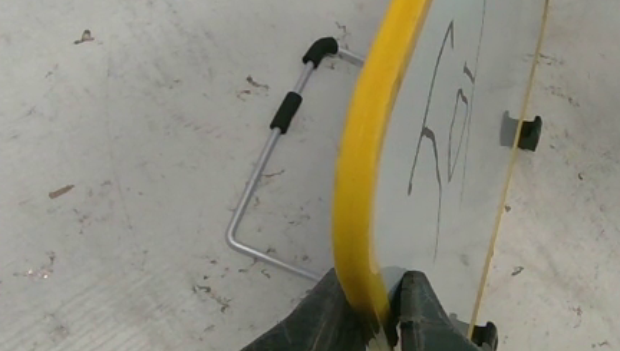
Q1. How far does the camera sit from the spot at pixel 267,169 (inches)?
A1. Approximately 14.7 inches.

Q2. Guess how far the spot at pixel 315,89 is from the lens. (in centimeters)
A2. That's 40.3 centimeters.

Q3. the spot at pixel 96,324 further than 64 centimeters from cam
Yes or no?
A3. no

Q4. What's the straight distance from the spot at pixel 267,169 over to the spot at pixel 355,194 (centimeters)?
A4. Around 27.9 centimeters, point to point.

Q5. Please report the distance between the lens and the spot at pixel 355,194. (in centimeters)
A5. Depth: 9.6 centimeters.

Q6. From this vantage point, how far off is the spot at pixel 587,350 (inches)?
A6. Approximately 15.5 inches.

